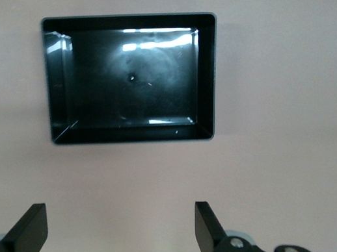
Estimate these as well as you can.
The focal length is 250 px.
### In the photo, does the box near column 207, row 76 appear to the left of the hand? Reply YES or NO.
NO

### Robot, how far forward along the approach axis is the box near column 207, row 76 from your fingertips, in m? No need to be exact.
Looks like 0.36 m.

